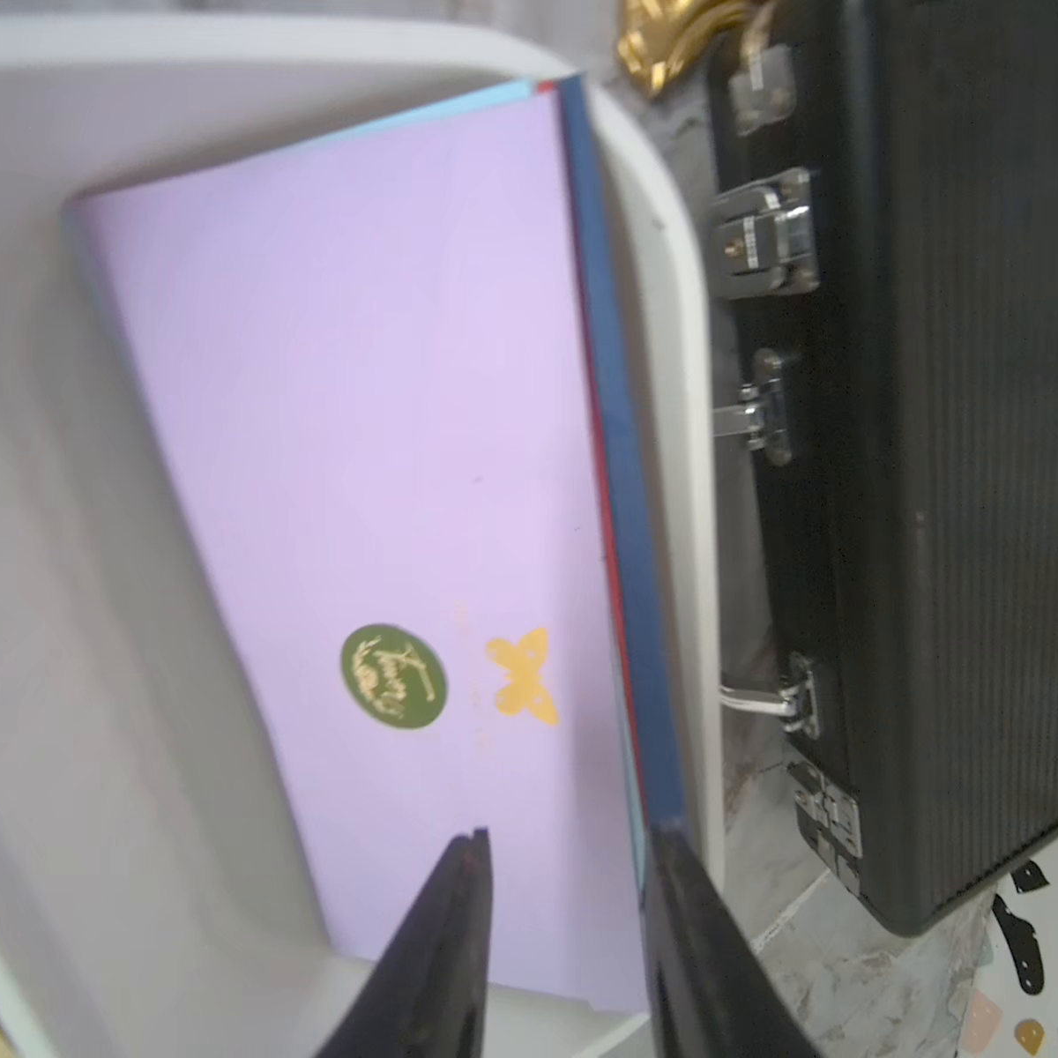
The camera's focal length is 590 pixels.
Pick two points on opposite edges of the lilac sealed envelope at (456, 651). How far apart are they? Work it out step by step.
Actual size ≈ 21.3 cm
Edges: (315, 141), (550, 992)
Size in the image = √((550 - 315)² + (992 - 141)²) = 883 px
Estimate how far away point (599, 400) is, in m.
0.121
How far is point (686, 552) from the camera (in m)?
0.142
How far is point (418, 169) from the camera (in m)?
0.107
